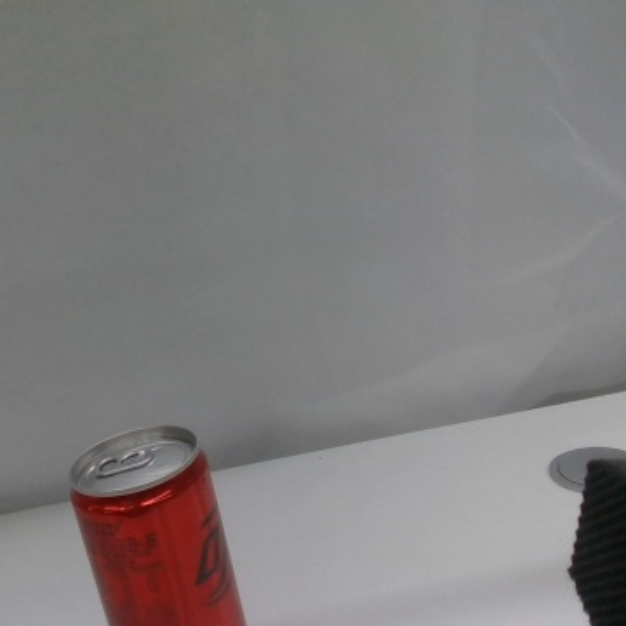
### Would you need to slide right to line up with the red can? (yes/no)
No.

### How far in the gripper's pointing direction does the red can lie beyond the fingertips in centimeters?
15.2 cm.

